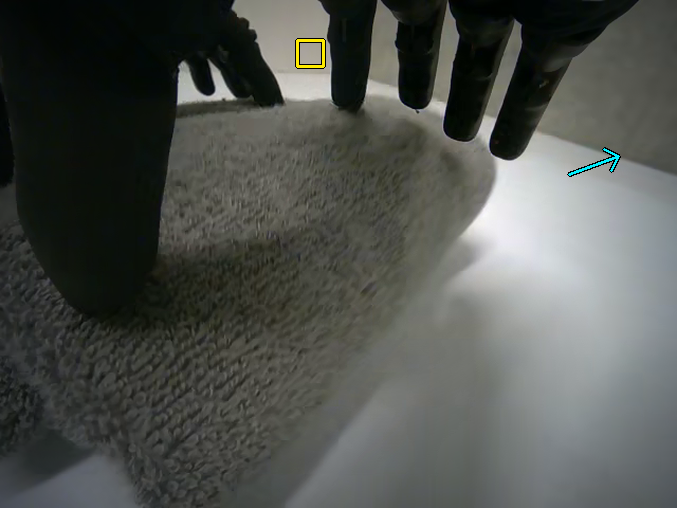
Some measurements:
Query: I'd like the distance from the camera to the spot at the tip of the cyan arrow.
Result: around 22.4 inches
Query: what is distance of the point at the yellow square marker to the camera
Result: around 32.3 inches
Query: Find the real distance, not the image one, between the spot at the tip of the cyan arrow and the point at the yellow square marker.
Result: around 22.4 inches
